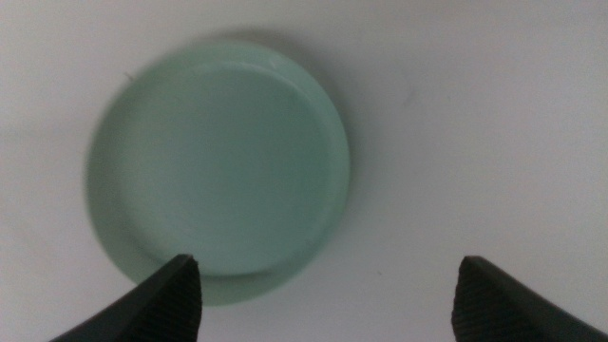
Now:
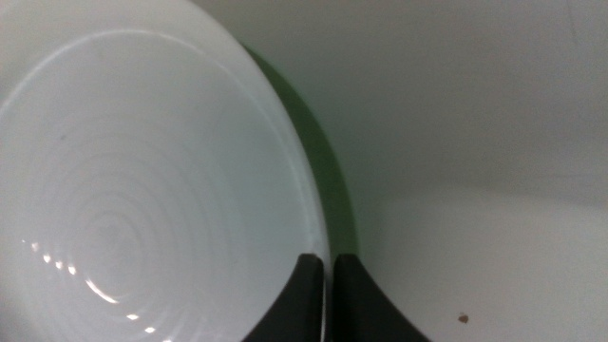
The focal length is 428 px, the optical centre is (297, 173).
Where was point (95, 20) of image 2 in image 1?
out of view
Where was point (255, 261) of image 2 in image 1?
[33, 80]
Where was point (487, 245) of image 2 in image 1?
[127, 46]
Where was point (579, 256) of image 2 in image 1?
[159, 39]
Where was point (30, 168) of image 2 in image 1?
out of view
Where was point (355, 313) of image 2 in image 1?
on the gripper
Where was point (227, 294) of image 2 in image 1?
[23, 98]
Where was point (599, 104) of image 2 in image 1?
out of view
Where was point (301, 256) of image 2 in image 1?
on the gripper
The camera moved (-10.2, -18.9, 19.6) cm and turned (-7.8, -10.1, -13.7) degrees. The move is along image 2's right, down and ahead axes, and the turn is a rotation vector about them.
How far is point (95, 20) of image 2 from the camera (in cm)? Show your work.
In image 1: out of view, so can't triangulate
Depth by eye ≈ 17.4 cm
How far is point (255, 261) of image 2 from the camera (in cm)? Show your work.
In image 1: (33, 80)
Lens distortion: small
Corrected for the turn = (33, 80) rotated by (7.8, 10.1, 13.7) degrees = (152, -22)
Disparity in y = -22 - 261 = -283 px
Pixels from centre = -22 - 173 = -195 px
Depth = (focal length × move down - pixels from centre × move ahead) / disparity = (428 × (-18.9) - (-195) × 19.6) / (-283) = (-8089.2 - (-3822)) / (-283) = -4267.2 / (-283) = 15.1 cm
